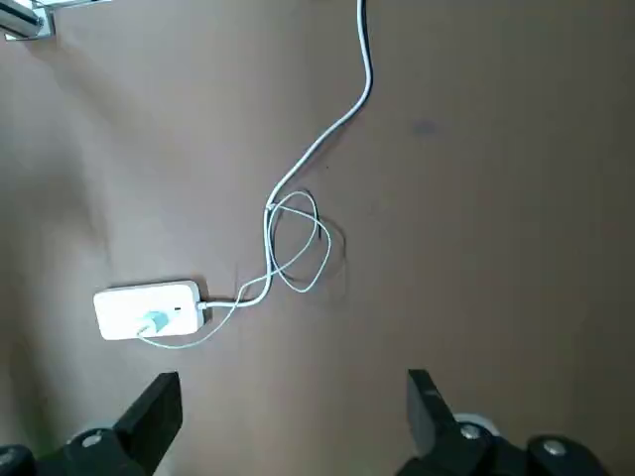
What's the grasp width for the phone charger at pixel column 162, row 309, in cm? 9.1
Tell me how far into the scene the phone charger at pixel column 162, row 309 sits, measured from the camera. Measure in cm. 65.5
